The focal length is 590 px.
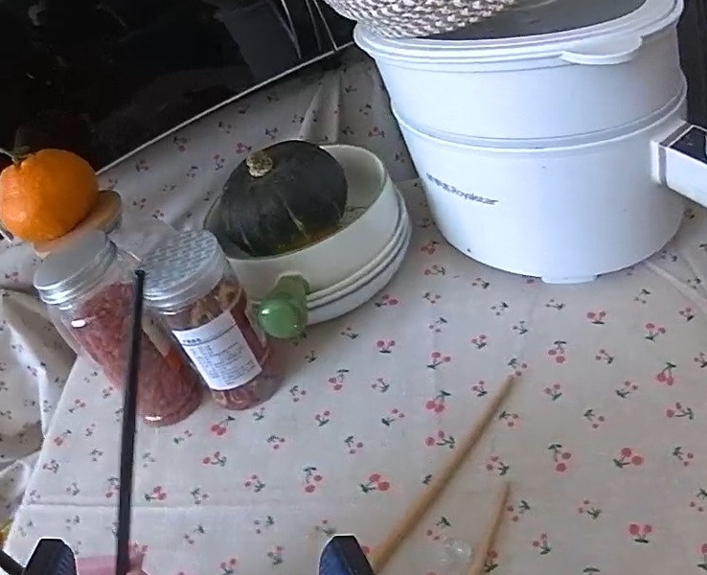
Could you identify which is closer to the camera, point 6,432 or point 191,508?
point 191,508

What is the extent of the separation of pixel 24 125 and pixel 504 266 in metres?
0.421

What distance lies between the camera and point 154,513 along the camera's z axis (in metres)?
0.348

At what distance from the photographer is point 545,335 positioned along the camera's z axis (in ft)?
1.243

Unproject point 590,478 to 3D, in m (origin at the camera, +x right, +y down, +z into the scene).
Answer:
(0.135, 0.095, 0.295)

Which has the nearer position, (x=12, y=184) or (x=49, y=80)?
(x=12, y=184)

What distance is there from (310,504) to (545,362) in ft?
0.565

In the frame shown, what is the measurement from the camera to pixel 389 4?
308 millimetres

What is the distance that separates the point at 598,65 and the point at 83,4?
0.408m

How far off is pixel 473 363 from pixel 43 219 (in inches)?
12.64

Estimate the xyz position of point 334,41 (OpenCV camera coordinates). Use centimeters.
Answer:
(-0.6, -24.2, 55.0)

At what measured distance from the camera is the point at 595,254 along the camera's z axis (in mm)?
378

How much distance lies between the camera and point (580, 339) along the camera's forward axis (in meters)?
0.368

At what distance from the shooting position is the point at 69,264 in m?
0.334

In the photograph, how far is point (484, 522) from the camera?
0.293 metres

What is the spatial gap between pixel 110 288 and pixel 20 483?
44.2 centimetres

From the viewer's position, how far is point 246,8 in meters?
0.509

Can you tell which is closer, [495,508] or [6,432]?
[495,508]

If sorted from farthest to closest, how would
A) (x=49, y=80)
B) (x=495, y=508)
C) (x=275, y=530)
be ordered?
(x=49, y=80) > (x=275, y=530) > (x=495, y=508)

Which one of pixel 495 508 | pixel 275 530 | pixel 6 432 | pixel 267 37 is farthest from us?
pixel 6 432

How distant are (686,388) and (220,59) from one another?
18.35 inches

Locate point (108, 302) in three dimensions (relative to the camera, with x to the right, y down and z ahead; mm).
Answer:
(-151, 7, 345)

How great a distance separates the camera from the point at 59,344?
0.580 m
